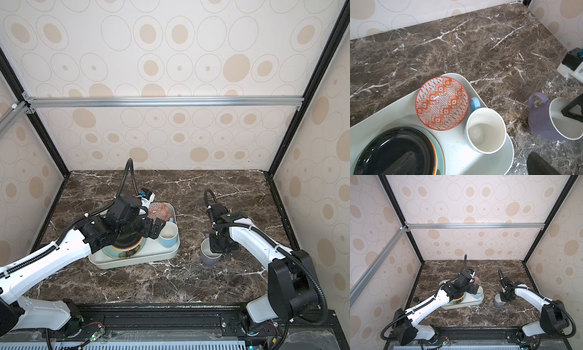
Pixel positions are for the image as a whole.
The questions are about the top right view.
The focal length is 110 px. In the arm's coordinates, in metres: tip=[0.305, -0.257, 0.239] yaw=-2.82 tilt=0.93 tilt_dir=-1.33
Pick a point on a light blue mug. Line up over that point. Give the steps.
Light blue mug: pixel (485, 131)
Spot straight below the gripper: (459, 155)
Error right in the picture ≈ 0.068 m
Error up in the picture ≈ 0.055 m
Picture right, in the arm's axes = (cos(yaw), sin(yaw)) = (cos(-2.82), sin(-2.82)) = (-0.949, -0.316)
Picture up, in the arm's axes = (-sin(yaw), cos(yaw)) = (0.316, -0.949)
Move = error right × picture right + error up × picture up = 0.068 × (-0.949, -0.316) + 0.055 × (0.316, -0.949) = (-0.047, -0.074) m
New position = tip + move = (0.305, -0.257) + (-0.047, -0.074) = (0.258, -0.331) m
Distance to move = √((-0.047)² + (-0.074)²) = 0.088 m
Lined up before the move (within 0.02 m)? 0.088 ≥ 0.02, so no
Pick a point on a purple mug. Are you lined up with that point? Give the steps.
Purple mug: pixel (540, 123)
Spot straight below the gripper: (459, 155)
Error right in the picture ≈ 0.191 m
Error up in the picture ≈ 0.067 m
Picture right, in the arm's axes = (cos(yaw), sin(yaw)) = (cos(-2.82), sin(-2.82)) = (-0.949, -0.316)
Picture up, in the arm's axes = (-sin(yaw), cos(yaw)) = (0.316, -0.949)
Move = error right × picture right + error up × picture up = 0.191 × (-0.949, -0.316) + 0.067 × (0.316, -0.949) = (-0.160, -0.124) m
New position = tip + move = (0.305, -0.257) + (-0.160, -0.124) = (0.145, -0.381) m
Distance to move = √((-0.160)² + (-0.124)²) = 0.202 m
Lined up (within 0.02 m)? 0.202 ≥ 0.02, so no
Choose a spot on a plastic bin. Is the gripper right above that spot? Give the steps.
Plastic bin: pixel (467, 168)
Spot straight below the gripper: (459, 155)
Error right in the picture ≈ 0.022 m
Error up in the picture ≈ -0.027 m
Picture right, in the arm's axes = (cos(yaw), sin(yaw)) = (cos(-2.82), sin(-2.82)) = (-0.949, -0.316)
Picture up, in the arm's axes = (-sin(yaw), cos(yaw)) = (0.316, -0.949)
Move = error right × picture right + error up × picture up = 0.022 × (-0.949, -0.316) + (-0.027) × (0.316, -0.949) = (-0.029, 0.019) m
New position = tip + move = (0.305, -0.257) + (-0.029, 0.019) = (0.276, -0.238) m
Distance to move = √((-0.029)² + 0.019²) = 0.035 m
Lined up (within 0.02 m)? 0.035 ≥ 0.02, so no
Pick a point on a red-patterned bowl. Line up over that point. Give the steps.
Red-patterned bowl: pixel (442, 103)
Spot straight below the gripper: (459, 155)
Error right in the picture ≈ -0.055 m
Error up in the picture ≈ 0.117 m
Picture right, in the arm's axes = (cos(yaw), sin(yaw)) = (cos(-2.82), sin(-2.82)) = (-0.949, -0.316)
Picture up, in the arm's axes = (-sin(yaw), cos(yaw)) = (0.316, -0.949)
Move = error right × picture right + error up × picture up = -0.055 × (-0.949, -0.316) + 0.117 × (0.316, -0.949) = (0.089, -0.094) m
New position = tip + move = (0.305, -0.257) + (0.089, -0.094) = (0.394, -0.351) m
Distance to move = √(0.089² + (-0.094)²) = 0.129 m
Lined up before the move (within 0.02 m)? 0.129 ≥ 0.02, so no
